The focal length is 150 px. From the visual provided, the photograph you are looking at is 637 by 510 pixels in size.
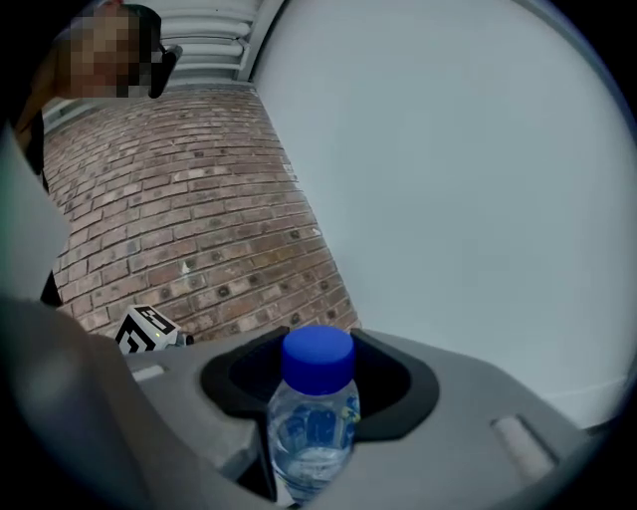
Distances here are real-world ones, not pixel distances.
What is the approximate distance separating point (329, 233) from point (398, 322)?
446mm

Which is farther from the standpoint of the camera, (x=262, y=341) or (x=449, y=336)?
(x=449, y=336)

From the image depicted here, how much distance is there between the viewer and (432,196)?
1.015 ft

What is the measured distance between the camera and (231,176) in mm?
522

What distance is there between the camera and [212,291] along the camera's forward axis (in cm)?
39.6

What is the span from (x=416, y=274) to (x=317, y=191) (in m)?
0.51

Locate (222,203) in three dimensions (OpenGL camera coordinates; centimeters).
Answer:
(-35.8, 18.9, -48.0)

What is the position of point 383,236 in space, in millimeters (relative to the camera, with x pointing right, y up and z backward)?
(204, 59, -457)

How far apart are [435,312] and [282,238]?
1.908 feet

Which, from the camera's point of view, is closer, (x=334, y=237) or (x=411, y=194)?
(x=411, y=194)

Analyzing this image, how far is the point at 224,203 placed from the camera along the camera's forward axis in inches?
19.06

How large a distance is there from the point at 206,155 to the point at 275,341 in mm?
770

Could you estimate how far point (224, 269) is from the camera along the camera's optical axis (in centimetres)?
43.3

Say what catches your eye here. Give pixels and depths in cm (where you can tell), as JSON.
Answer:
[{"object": "bottle", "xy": [314, 428]}, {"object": "blue cap", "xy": [318, 356], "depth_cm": 8.0}]

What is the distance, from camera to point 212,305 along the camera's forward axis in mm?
385

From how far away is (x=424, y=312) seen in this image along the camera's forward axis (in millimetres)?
399

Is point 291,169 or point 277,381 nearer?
point 277,381

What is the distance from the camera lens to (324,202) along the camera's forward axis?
0.62 meters
